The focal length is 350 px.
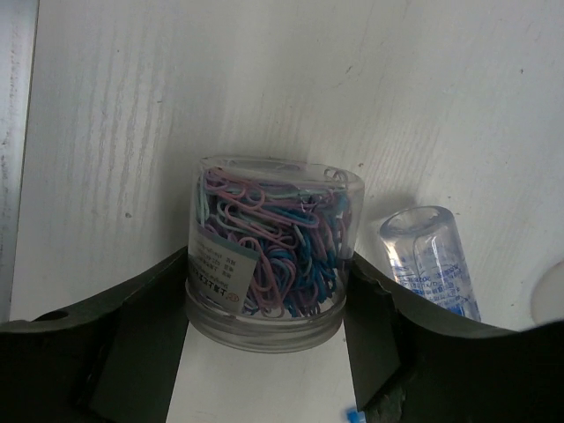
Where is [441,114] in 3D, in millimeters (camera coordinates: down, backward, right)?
(-46, -154, 72)

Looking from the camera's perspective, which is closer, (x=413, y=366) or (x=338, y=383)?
(x=413, y=366)

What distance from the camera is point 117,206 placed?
14.2cm

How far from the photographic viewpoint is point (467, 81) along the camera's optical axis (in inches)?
6.00

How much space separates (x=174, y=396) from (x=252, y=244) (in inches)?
4.45

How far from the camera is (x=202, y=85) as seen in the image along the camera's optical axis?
0.14 m

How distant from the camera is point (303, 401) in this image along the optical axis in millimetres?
184

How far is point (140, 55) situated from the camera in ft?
0.42

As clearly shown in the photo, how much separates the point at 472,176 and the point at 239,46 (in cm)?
12.3

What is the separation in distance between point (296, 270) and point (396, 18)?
0.11m

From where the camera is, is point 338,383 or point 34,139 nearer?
point 34,139

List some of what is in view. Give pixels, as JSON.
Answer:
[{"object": "blue cap", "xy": [354, 415]}]

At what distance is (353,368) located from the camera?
0.394 ft

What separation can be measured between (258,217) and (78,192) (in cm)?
8.4

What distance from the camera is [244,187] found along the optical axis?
103 mm

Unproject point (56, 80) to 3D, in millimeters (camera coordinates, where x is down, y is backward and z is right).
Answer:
(-50, -126, -84)

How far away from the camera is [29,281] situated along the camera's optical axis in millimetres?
144

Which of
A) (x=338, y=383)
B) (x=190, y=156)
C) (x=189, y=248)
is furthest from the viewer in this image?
(x=338, y=383)
